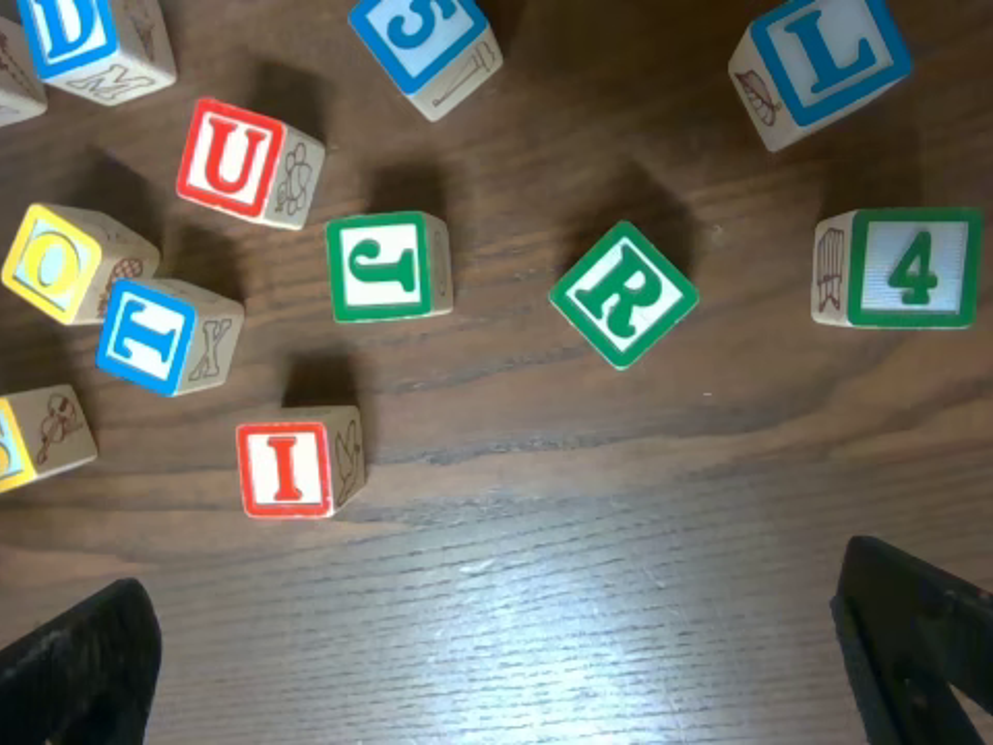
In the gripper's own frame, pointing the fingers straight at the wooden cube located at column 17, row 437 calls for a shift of 6.0 in left and 1.7 in down.
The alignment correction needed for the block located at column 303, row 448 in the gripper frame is 2.1 in left and 1.4 in down.
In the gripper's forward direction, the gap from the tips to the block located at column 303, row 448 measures 4.1 in.
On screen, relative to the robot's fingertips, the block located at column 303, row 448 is higher.
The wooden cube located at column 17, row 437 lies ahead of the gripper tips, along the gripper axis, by 4.7 in.
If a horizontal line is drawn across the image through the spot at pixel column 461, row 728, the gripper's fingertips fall above it.
